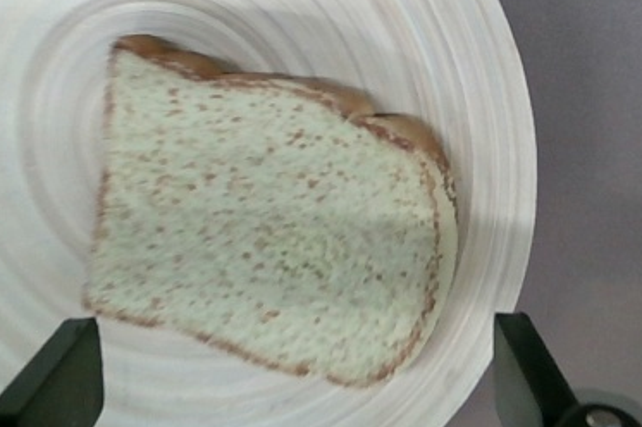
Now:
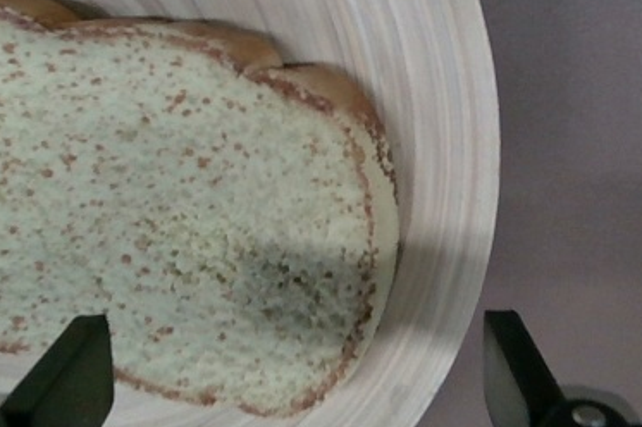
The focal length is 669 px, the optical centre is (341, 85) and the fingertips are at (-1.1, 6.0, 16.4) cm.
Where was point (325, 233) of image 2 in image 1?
[402, 241]
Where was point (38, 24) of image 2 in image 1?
[197, 75]
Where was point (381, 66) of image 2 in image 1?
[449, 118]
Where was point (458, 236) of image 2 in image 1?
[504, 247]
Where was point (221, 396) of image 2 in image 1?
[312, 369]
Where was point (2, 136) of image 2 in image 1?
[160, 157]
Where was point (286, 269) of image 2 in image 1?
[371, 268]
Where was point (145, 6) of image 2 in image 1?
[270, 64]
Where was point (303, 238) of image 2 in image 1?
[385, 245]
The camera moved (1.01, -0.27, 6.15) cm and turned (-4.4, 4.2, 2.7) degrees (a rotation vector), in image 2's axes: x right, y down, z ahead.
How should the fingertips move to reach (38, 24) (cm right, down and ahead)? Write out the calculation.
Same point in image 1: (197, 75)
Lens distortion: small
Without the rotation = (197, 75) rotated by (4.4, -4.2, -2.7) degrees = (143, 31)
Disparity in x = 143 - 38 = 105 px
Pixels from centre = 143 - 341 = -198 px
Depth = (focal length · move right - pixels from centre · move ahead) / disparity = (669 · 1.01 - (-198) · 6.15) / 105 = (675.69 - (-1217.7)) / 105 = 1893.39 / 105 = 18.0 cm
Right of the camera = (x - centre x) · depth / focal length = (38 - 341) · 18.0 / 669 = -8.2 cm
Down from the camera = (y - centre y) · depth / focal length = (24 - 85) · 18.0 / 669 = -1.6 cm
Offset = (right, down, depth) - fingertips = (-8.2, -1.6, 18.0) - (-1.1, 6.0, 16.4) = (-7.1, -7.6, 1.6) cm
If I closed now, would that point be between the fingertips? no
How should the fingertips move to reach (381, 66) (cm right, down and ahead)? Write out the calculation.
Same point in image 1: (449, 118)
Lens distortion: small
Without the rotation = (449, 118) rotated by (4.4, -4.2, -2.7) degrees = (399, 63)
Disparity in x = 399 - 381 = 18 px
Pixels from centre = 399 - 341 = 58 px
Depth = (focal length · move right - pixels from centre · move ahead) / disparity = (669 · 1.01 - 58 · 6.15) / 18 = (675.69 - 356.7) / 18 = 318.99 / 18 = 17.7 cm
Right of the camera = (x - centre x) · depth / focal length = (381 - 341) · 17.7 / 669 = 1.1 cm
Down from the camera = (y - centre y) · depth / focal length = (66 - 85) · 17.7 / 669 = -0.5 cm
Offset = (right, down, depth) - fingertips = (1.1, -0.5, 17.7) - (-1.1, 6.0, 16.4) = (2.2, -6.5, 1.3) cm
If I closed now, would that point be between the fingertips? no
